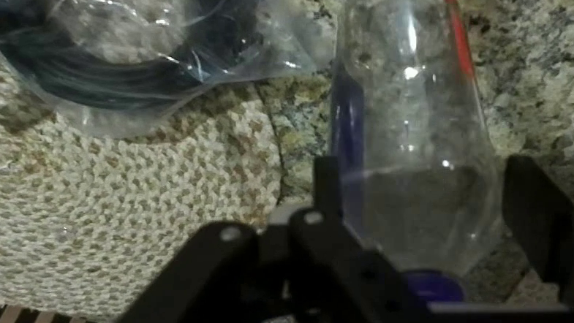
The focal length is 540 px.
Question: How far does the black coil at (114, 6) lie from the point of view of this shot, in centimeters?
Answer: 28.6 cm.

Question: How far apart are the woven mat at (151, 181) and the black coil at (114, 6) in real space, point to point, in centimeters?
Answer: 14.4 cm.

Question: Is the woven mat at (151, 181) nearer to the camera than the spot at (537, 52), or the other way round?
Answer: The spot at (537, 52).

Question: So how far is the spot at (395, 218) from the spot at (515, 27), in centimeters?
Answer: 16.7 cm.

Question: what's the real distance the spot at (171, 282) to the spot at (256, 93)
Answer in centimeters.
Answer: 23.5 cm.

